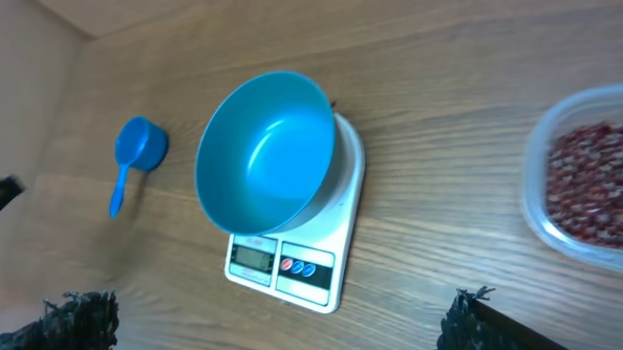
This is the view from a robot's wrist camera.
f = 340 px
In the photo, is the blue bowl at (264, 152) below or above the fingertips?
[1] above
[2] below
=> 1
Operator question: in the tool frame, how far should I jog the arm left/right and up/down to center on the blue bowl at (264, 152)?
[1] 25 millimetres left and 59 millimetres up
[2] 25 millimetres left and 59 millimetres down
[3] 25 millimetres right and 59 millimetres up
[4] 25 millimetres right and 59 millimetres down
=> 2
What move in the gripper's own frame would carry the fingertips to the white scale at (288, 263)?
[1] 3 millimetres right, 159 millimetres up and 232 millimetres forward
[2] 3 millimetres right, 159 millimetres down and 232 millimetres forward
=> 2
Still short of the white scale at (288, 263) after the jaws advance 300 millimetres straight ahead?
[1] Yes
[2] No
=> 2
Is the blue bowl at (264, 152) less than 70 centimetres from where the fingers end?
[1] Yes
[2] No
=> 1
